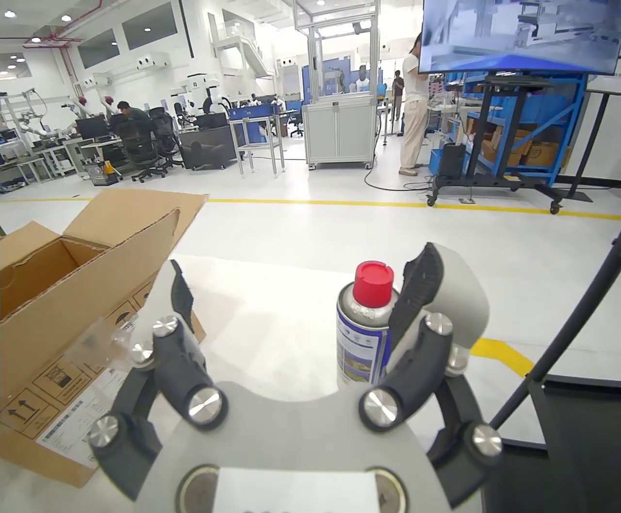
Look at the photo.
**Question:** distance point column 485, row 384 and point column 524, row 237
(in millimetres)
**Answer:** Around 1380 mm, point to point.

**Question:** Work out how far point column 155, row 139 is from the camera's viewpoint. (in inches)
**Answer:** About 160.6 in.

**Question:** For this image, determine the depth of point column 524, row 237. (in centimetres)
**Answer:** Approximately 159.8 cm.

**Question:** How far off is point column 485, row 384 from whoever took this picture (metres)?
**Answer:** The depth is 0.815 m.

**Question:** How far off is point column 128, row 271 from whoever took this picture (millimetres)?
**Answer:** Roughly 209 mm from the viewpoint.

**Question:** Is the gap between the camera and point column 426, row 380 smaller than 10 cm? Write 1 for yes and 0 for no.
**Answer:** 1

